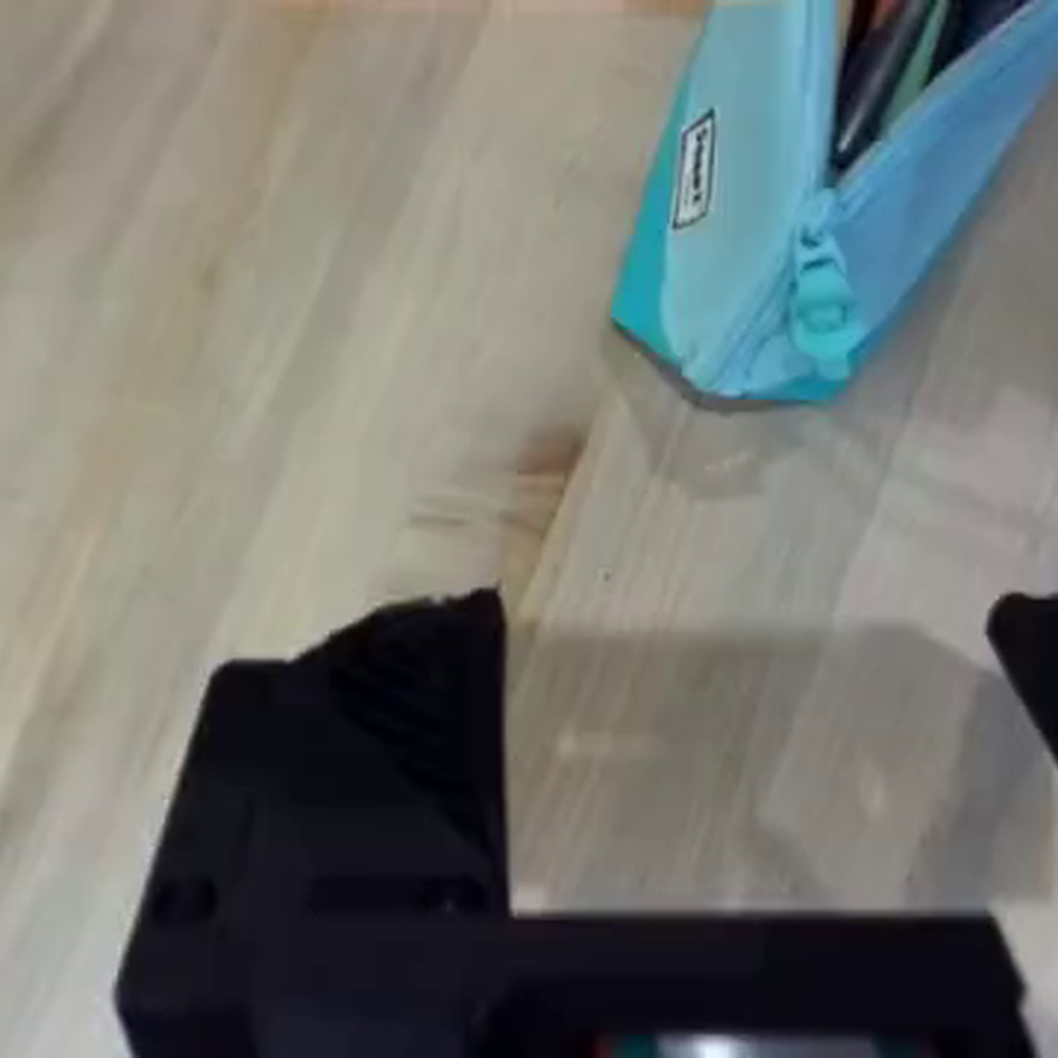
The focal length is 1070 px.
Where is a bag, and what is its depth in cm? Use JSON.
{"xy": [783, 254], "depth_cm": 26.7}
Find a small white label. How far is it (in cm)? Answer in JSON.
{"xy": [697, 142], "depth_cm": 31.4}
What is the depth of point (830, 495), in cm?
33.5
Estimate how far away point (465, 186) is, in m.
0.369
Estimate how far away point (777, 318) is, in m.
0.286
